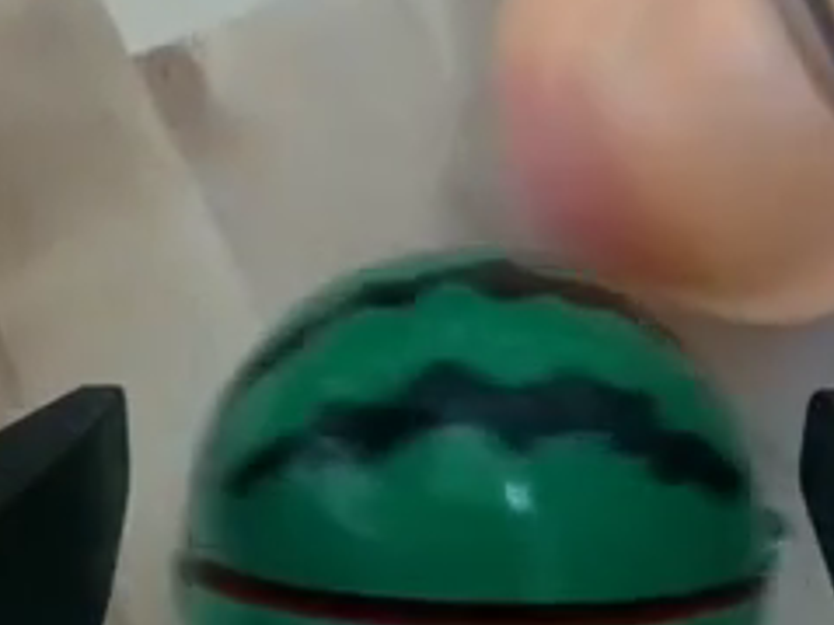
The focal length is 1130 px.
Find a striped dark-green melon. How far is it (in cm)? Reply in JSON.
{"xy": [462, 542], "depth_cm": 9.6}
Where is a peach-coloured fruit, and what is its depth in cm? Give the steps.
Location: (710, 89)
Endpoints: (539, 221), (795, 44)
Span in pixels = √((795 − 539)² + (221 − 44)²) = 311 px
Real span ≈ 3.8 cm
Depth = focal length × real span ÷ span in pixels = 1130 × 3.8 ÷ 311 = 13.8 cm
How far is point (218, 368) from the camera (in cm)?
16.0
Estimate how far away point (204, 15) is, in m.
0.180
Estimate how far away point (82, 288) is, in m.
0.163
